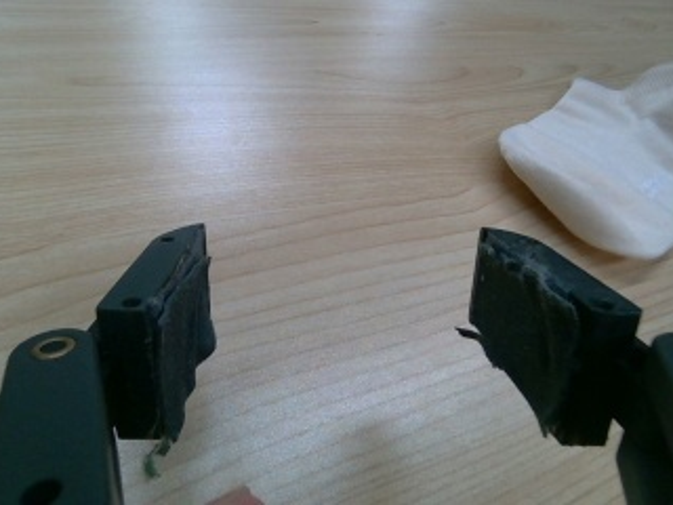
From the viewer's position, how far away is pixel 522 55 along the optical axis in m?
0.31

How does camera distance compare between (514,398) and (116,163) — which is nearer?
(514,398)

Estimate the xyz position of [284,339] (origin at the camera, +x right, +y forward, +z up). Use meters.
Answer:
(-0.015, 0.130, -0.025)

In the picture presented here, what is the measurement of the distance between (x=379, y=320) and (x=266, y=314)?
0.04 m

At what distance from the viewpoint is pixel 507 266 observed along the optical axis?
0.09 m

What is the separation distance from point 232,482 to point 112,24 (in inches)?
8.84

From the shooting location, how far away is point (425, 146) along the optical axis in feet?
0.70

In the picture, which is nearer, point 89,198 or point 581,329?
point 581,329

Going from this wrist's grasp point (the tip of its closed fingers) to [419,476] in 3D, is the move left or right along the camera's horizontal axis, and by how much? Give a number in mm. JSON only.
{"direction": "right", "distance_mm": 21}

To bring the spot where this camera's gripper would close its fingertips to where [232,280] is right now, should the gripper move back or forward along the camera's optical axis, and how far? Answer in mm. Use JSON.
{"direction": "forward", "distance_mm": 25}

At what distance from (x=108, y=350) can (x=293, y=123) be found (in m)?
0.15

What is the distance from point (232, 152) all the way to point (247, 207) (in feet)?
0.10

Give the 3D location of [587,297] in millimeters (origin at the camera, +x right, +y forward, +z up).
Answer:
(38, 72, -7)

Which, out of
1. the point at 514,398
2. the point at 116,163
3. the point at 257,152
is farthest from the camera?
the point at 257,152

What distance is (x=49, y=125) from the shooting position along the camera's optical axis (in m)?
0.16

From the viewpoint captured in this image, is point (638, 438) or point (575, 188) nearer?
point (638, 438)

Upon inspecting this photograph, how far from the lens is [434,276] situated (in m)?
0.16

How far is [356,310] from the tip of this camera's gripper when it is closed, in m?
0.03

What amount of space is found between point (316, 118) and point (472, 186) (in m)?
0.07

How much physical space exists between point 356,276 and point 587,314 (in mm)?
87

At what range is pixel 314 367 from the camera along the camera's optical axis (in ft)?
0.41

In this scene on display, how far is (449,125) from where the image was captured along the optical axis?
0.23 m

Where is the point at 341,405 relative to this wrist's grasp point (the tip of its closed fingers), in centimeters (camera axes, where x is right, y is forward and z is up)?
(0.2, 0.8, -3.3)

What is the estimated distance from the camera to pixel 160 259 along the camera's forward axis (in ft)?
0.26

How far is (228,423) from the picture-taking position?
110mm

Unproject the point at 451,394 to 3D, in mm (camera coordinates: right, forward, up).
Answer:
(32, 132, -40)

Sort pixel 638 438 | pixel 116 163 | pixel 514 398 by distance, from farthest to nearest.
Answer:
pixel 116 163 > pixel 514 398 > pixel 638 438
